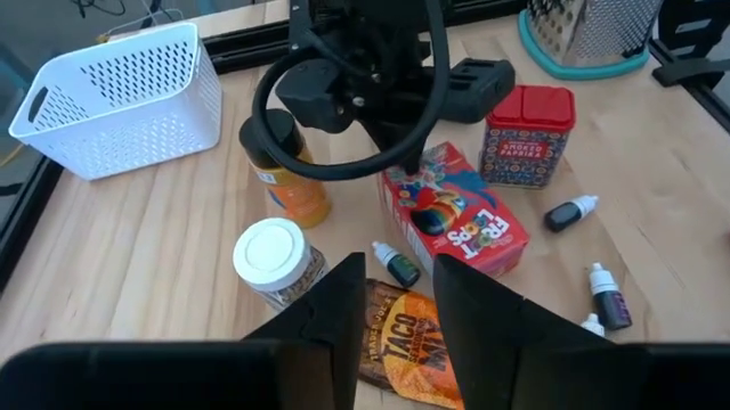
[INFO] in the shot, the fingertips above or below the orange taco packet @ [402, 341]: above
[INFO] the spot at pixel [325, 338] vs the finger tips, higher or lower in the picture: lower
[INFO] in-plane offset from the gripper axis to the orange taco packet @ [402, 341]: 1.5 cm right and 13.4 cm down
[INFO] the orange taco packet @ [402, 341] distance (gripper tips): 18.9 cm
